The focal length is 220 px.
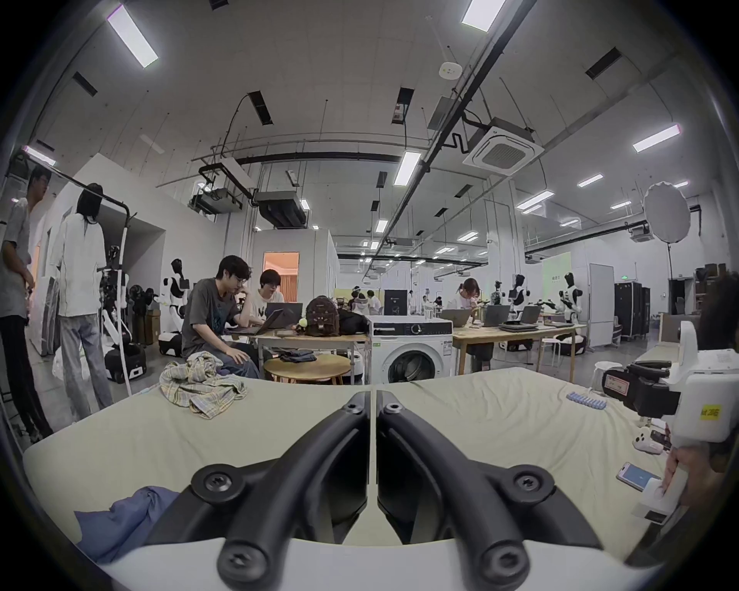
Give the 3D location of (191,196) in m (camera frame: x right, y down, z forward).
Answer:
(-4.680, -2.619, 4.131)

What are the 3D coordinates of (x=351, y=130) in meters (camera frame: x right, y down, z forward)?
(-0.454, -4.148, 4.472)

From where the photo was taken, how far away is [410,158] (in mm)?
3259

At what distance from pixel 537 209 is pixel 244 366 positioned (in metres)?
9.90

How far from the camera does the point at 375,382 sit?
142.7 cm

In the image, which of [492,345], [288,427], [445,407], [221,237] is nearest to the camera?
[288,427]

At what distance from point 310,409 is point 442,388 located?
1.985 feet

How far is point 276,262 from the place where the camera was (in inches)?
241.17

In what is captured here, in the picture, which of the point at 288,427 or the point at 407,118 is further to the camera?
the point at 407,118

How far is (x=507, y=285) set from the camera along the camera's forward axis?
19.290 feet

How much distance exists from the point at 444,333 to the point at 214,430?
1.43 meters

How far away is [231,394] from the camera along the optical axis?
67.5 centimetres

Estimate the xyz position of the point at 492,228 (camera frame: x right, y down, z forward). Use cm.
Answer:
(404.4, -223.3, 632.3)

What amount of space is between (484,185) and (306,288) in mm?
6939

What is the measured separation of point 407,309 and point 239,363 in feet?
24.51

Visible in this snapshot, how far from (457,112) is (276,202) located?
4.35 meters

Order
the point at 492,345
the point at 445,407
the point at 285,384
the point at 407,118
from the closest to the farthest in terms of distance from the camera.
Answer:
the point at 445,407 → the point at 285,384 → the point at 492,345 → the point at 407,118

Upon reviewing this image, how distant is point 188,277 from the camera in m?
3.95

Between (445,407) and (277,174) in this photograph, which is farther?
(277,174)

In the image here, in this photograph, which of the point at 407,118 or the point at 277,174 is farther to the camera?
the point at 277,174

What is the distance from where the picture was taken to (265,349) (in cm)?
175.6

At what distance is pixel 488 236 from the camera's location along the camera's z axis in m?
6.58

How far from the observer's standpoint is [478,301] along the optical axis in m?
2.46
